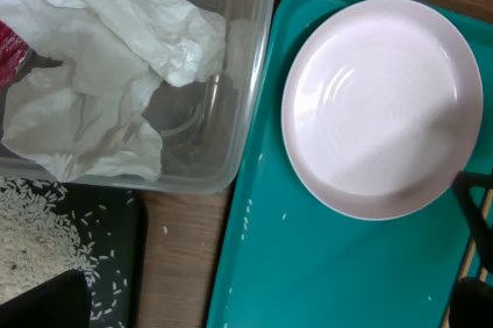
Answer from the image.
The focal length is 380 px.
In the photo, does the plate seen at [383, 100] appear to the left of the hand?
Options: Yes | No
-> No
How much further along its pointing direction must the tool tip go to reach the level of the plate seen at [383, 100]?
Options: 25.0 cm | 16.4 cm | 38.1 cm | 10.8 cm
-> 25.0 cm
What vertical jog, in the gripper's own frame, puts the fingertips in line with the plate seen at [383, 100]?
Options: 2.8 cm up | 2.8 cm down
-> 2.8 cm down
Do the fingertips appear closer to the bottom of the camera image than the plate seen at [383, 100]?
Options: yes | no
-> yes
